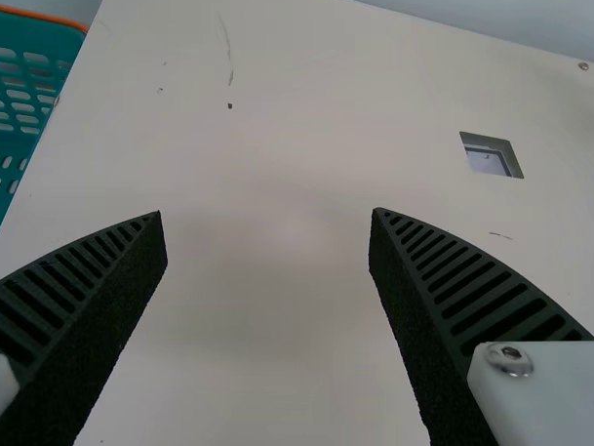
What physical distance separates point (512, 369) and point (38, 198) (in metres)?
0.276

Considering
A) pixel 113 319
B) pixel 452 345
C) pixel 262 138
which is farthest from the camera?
pixel 262 138

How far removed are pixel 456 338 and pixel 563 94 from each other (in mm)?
554

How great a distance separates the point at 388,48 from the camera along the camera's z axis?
1.434ft

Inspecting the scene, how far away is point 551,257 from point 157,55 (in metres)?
0.400

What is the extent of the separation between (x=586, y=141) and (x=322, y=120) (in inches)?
13.33

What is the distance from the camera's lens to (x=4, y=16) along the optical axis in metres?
0.374

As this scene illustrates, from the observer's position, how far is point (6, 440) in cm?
6.4

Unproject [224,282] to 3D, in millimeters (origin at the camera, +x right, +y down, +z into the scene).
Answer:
(-48, 39, 253)

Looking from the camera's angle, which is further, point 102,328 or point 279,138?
point 279,138

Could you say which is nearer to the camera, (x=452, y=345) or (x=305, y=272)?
(x=452, y=345)

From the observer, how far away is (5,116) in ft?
1.518

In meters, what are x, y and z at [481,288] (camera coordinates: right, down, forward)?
(0.044, 0.015, 0.091)

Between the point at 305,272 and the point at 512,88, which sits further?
the point at 512,88

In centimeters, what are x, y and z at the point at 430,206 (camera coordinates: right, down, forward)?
(11.8, -1.5, 33.6)

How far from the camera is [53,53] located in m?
0.403

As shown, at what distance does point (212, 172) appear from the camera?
29.2 cm

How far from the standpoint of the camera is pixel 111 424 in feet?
0.652

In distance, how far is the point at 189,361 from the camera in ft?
0.735

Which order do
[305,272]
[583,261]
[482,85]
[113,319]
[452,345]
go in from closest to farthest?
[452,345] → [113,319] → [305,272] → [583,261] → [482,85]

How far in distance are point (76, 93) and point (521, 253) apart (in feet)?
1.301

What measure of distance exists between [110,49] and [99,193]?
0.490ft

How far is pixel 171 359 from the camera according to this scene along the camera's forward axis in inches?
8.73
